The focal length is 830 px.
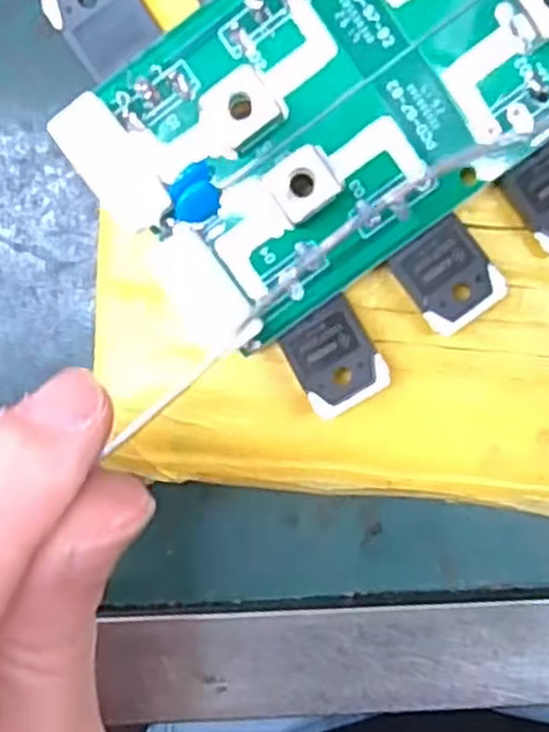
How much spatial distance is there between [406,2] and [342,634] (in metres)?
0.131

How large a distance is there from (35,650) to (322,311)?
0.254 feet

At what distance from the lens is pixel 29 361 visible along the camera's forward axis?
0.588 ft

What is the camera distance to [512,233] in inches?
6.20

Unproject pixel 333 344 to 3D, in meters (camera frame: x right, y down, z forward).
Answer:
(0.011, -0.004, 0.155)

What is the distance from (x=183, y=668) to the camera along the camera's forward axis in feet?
0.587

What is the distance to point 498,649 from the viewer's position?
0.192m

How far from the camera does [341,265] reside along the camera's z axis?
0.154m

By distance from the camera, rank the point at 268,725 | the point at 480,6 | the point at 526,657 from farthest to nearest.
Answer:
1. the point at 268,725
2. the point at 526,657
3. the point at 480,6

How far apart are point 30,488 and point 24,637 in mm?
23

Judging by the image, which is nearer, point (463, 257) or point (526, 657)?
point (463, 257)

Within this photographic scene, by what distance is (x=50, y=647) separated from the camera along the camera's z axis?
11.2 centimetres

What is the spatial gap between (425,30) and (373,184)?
27mm

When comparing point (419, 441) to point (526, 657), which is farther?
point (526, 657)

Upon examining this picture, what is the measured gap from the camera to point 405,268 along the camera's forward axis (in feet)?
0.505

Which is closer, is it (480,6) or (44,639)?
(44,639)

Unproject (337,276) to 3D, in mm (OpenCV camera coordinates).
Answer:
(12, -16, 155)

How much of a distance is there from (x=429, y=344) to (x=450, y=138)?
3.8cm

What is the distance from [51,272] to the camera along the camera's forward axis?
17.8cm

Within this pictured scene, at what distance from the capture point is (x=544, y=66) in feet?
0.481

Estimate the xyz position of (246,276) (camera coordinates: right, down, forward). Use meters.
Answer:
(-0.005, -0.016, 0.154)

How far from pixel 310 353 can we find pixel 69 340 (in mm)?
56

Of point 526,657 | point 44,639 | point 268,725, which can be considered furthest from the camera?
point 268,725
